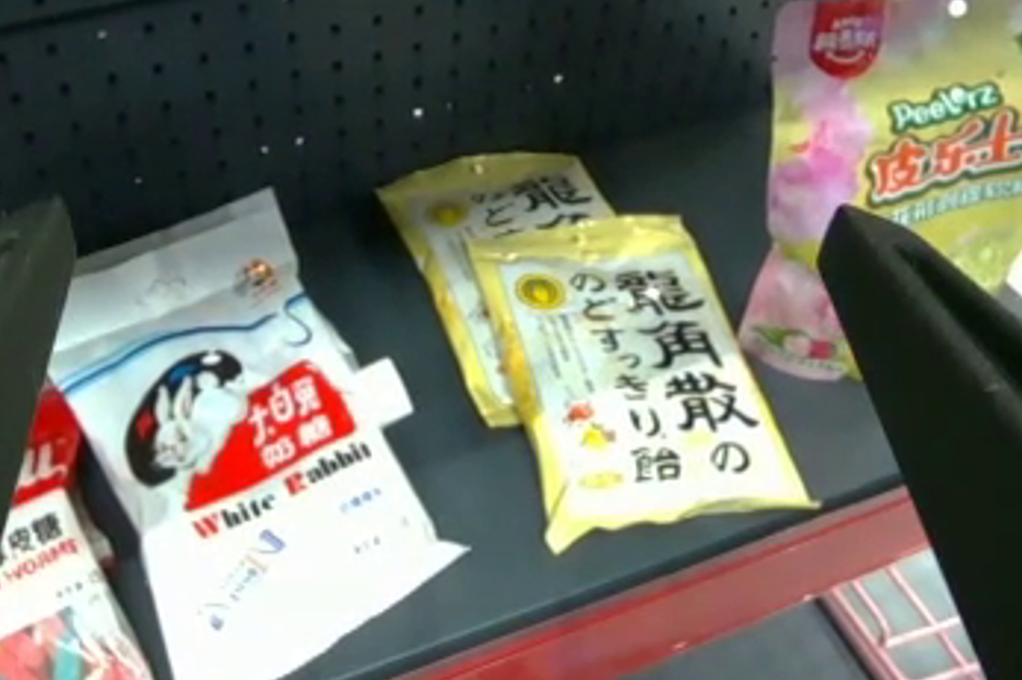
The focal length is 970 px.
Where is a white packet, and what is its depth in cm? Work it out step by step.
Position in the image: (201, 375)
Edges: (124, 506), (355, 383)
Size in the image = √((355 − 124)² + (506 − 383)²) = 262 px
True size ≈ 12.0 cm
Distance from the camera = focal length × true size ÷ size in the image = 970 × 12.0 ÷ 262 = 44.4 cm
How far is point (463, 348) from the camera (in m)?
0.52
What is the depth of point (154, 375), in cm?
46.0
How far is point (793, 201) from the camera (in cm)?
45.7
